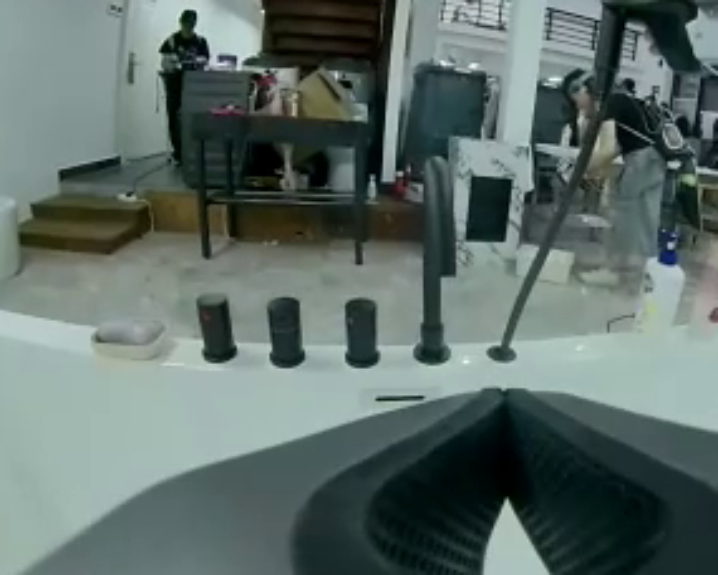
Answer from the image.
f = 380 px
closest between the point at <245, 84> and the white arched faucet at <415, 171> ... White arched faucet not found
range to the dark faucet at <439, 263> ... 29 centimetres
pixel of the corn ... No corn visible
